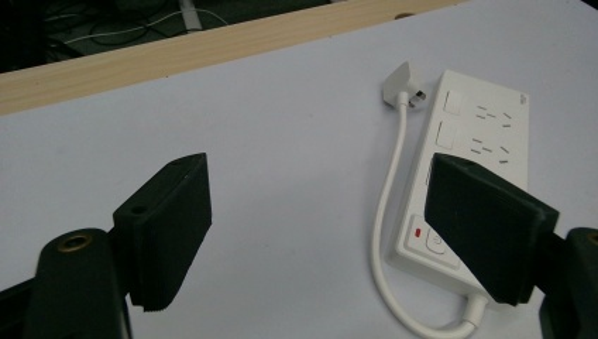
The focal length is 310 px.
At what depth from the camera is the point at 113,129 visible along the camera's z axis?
11.46 inches

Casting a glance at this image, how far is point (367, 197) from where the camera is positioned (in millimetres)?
261

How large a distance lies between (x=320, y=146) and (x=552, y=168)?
21.5 centimetres

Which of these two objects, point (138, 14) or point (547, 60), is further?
point (138, 14)

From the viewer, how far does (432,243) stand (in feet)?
0.695

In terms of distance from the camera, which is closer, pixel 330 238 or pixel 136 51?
pixel 330 238

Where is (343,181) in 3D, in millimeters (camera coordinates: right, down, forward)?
(39, 10, 269)

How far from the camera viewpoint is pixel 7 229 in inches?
9.20

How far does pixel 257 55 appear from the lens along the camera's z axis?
35.7cm

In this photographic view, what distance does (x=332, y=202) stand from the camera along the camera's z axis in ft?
0.843

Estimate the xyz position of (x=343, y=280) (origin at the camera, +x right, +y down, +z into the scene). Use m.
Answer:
(0.032, 0.080, 0.223)

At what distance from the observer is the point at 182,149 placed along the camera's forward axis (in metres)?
0.281

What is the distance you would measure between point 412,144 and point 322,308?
172 mm

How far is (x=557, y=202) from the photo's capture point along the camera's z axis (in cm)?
26.2

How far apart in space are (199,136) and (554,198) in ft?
1.060

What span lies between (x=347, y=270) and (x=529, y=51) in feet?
1.204

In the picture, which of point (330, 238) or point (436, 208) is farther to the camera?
point (330, 238)

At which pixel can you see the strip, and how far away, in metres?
(487,133), 0.271 metres
